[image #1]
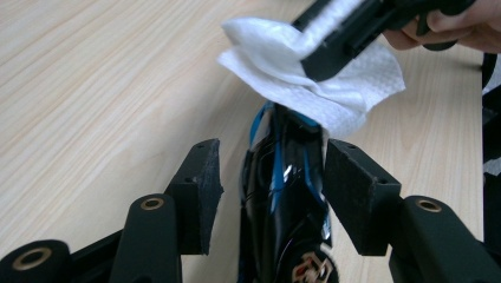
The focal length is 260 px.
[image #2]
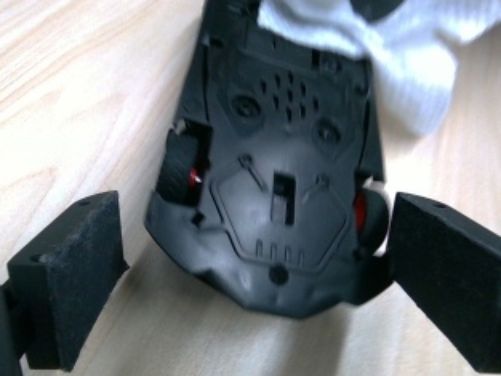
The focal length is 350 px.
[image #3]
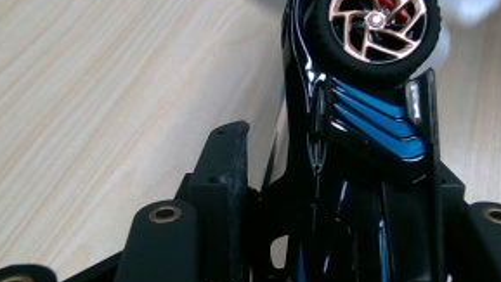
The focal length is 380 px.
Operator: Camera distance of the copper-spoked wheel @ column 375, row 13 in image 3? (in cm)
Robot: 7.8 centimeters
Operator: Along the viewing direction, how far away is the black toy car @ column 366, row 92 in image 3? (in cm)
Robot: 7.5 centimeters
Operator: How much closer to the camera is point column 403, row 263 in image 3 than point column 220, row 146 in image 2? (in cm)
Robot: 2.5 centimeters
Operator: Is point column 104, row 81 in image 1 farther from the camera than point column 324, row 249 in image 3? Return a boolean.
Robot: true
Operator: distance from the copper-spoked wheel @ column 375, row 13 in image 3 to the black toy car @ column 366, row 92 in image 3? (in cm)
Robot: 1.8 centimeters
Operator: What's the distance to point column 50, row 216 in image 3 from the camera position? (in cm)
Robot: 18.6 centimeters
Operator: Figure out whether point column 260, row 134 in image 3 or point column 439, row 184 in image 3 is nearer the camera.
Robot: point column 439, row 184 in image 3
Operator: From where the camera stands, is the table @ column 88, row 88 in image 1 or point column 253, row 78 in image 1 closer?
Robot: point column 253, row 78 in image 1
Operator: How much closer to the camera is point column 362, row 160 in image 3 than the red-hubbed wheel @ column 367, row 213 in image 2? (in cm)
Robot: 2.0 centimeters
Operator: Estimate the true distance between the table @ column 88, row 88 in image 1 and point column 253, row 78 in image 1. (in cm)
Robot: 14.3 centimeters
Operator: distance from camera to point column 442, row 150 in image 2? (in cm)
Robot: 16.3 centimeters
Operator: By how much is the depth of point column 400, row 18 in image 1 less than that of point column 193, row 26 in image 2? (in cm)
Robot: 5.6 centimeters
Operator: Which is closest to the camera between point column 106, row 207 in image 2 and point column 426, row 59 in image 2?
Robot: point column 106, row 207 in image 2
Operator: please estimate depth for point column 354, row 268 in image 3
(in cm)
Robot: 6.7 centimeters
